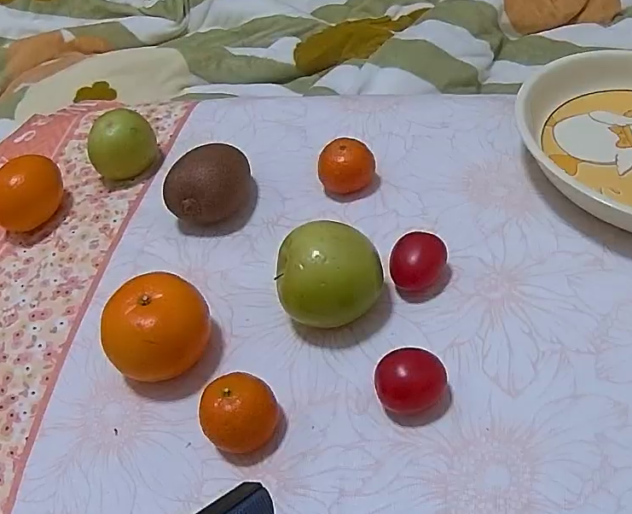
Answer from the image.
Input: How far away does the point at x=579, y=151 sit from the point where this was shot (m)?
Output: 0.398 m.
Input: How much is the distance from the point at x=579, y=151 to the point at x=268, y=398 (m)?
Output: 0.264 m.
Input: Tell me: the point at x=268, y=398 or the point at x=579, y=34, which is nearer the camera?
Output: The point at x=268, y=398.
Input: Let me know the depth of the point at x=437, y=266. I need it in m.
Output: 0.333 m.
